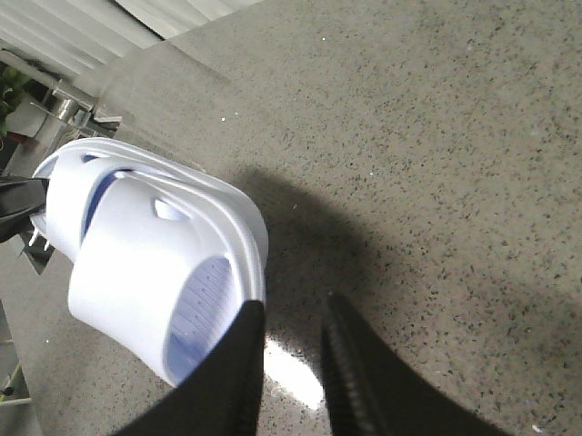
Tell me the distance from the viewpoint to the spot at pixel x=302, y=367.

11.9 in

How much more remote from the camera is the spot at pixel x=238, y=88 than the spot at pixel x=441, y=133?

10.3 in

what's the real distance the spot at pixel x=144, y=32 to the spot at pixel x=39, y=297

21.7 in

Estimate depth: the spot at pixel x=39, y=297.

30.7 in

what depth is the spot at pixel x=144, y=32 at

36.2 in

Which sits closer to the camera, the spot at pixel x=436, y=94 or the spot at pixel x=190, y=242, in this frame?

the spot at pixel x=190, y=242

